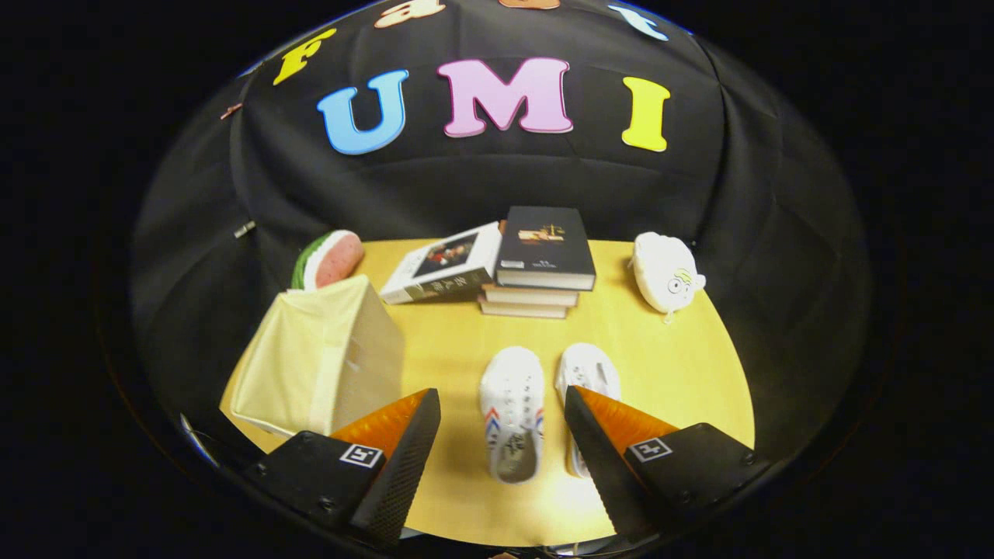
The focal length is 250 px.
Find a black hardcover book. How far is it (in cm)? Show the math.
Position in the image: (544, 244)
Edge pixels: (500, 243), (591, 255)
Size in the image = sqrt((591 - 500)**2 + (255 - 243)**2) = 92 px
Real size ~ 16.9 cm
Depth = focal length * real size / size in the image = 250 * 16.9 / 92 = 45.9 cm
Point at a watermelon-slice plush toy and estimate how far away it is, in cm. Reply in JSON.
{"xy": [328, 260], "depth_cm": 53.3}
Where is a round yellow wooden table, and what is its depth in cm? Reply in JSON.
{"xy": [683, 388], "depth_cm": 32.0}
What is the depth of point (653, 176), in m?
0.680
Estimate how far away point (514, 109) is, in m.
0.545
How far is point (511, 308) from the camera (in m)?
0.485
